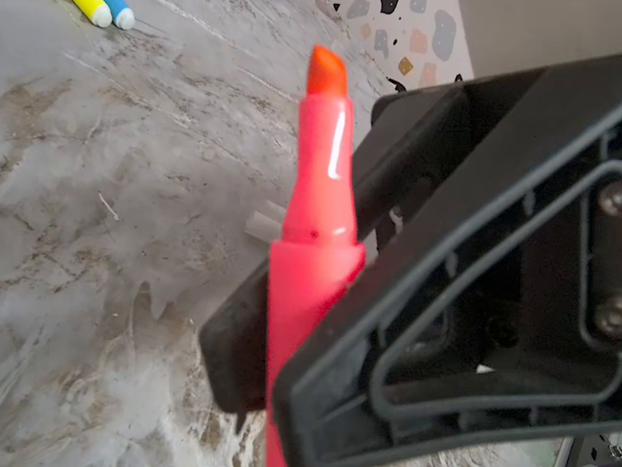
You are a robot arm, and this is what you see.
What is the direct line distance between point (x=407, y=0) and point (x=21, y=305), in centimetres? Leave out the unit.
67.1
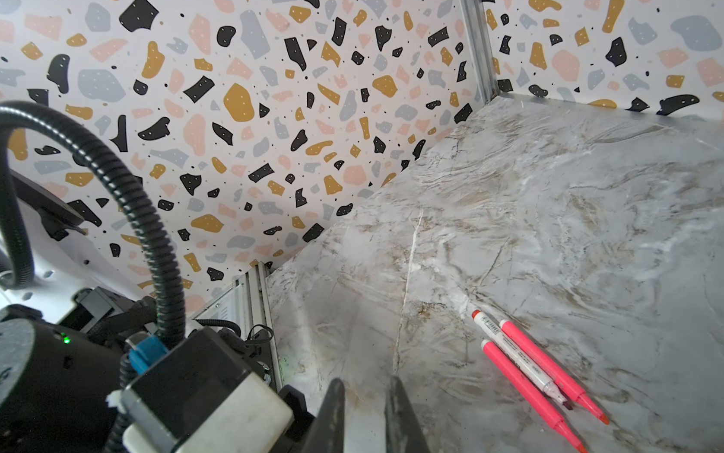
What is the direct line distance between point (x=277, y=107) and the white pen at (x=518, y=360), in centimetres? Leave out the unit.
59.1
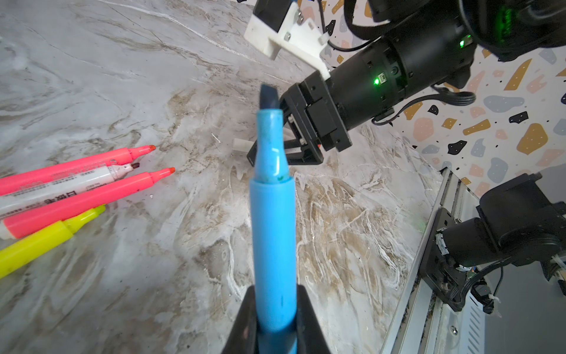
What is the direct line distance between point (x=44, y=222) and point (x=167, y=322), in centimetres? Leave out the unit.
11.6
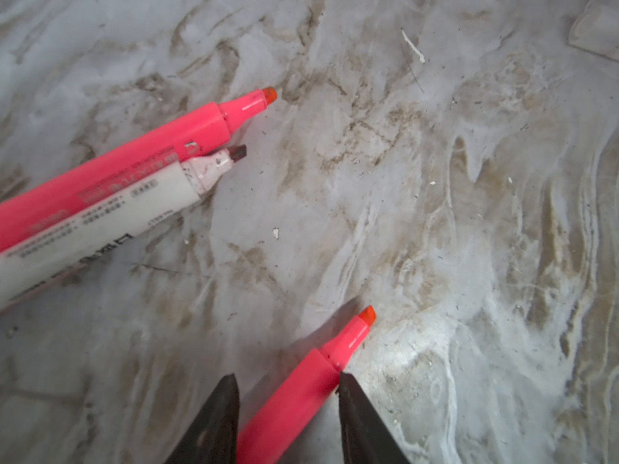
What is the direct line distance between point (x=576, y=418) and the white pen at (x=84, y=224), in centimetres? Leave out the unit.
21.4
